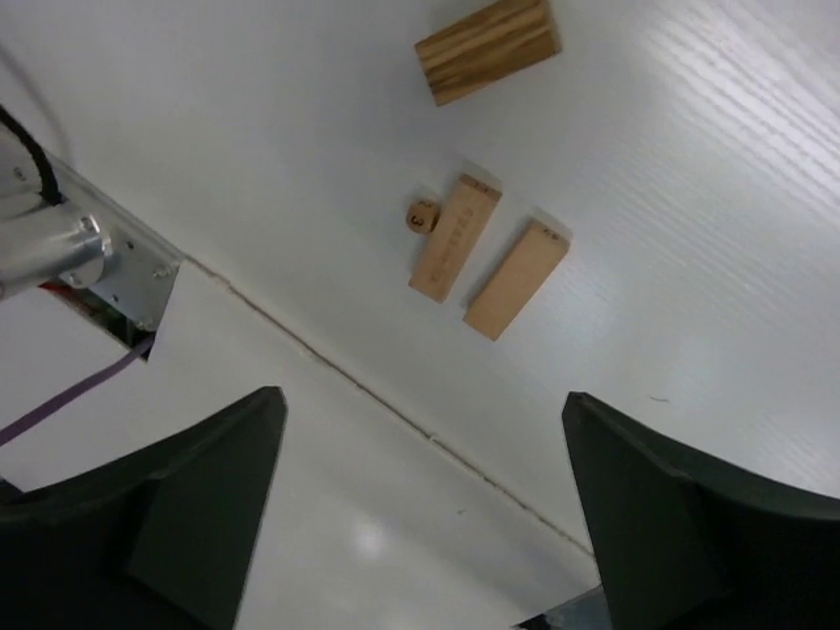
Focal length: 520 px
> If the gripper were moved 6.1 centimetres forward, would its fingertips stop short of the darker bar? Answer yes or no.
Yes
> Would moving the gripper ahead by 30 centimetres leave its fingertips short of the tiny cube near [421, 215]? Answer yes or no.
No
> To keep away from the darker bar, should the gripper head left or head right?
left
